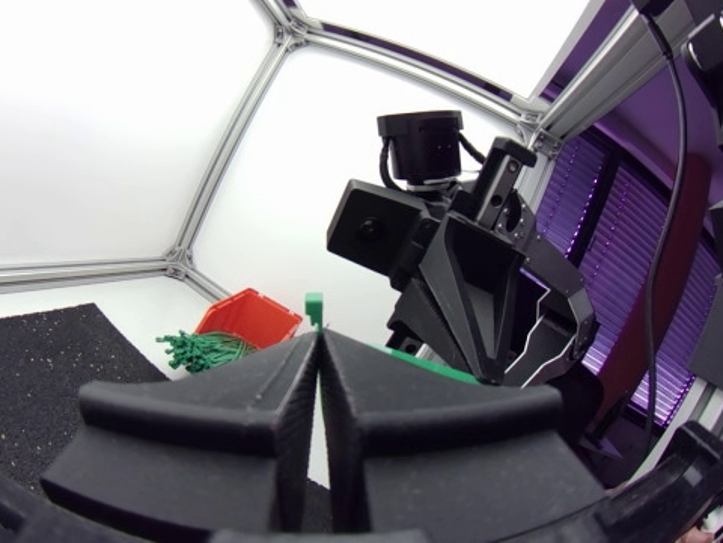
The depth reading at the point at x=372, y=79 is seventy-seven centimetres.
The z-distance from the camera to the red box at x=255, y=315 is seventy-three centimetres.
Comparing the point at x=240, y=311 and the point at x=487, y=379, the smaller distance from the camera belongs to the point at x=487, y=379.
